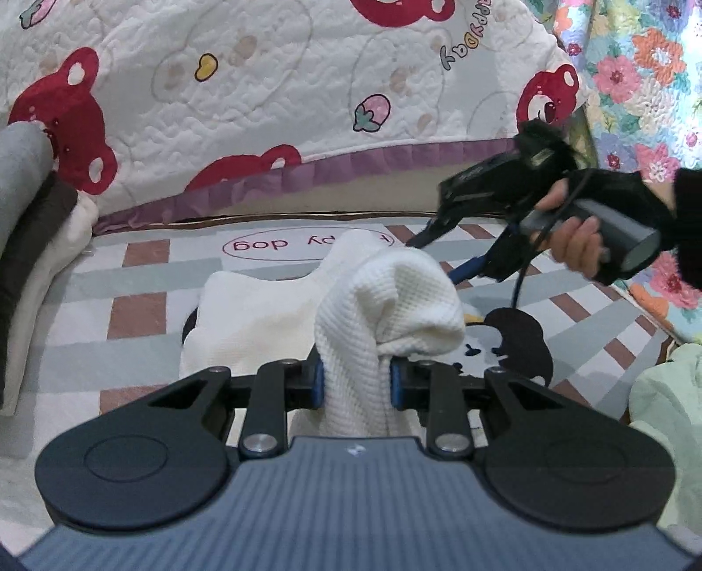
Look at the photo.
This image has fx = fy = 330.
Q1. Which of the cartoon-print mat at (141, 312) and the point at (120, 388) is at the greater distance from the camera? Return JSON.
A1. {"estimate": "cartoon-print mat at (141, 312)"}

Q2. Estimate the distance between the camera and the point at (99, 184). Measure in cm. Return JSON.
A2. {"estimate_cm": 36.6}

Q3. Given 90cm, is the bear-print quilt at (272, 88) nearer the camera than that? Return JSON.
A3. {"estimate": true}

Q4. Which is nearer to the camera, would you say: the point at (180, 227) or the point at (362, 308)? Return JSON.
A4. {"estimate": "point at (362, 308)"}

Q5. Determine the distance from the cartoon-print mat at (141, 312) to the bear-print quilt at (272, 88). Measure in cm. Return JSON.
A5. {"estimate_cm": 34.4}

Q6. Now find how far the point at (362, 308) is from the point at (99, 184). Measure in cm. Return JSON.
A6. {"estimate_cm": 49.0}

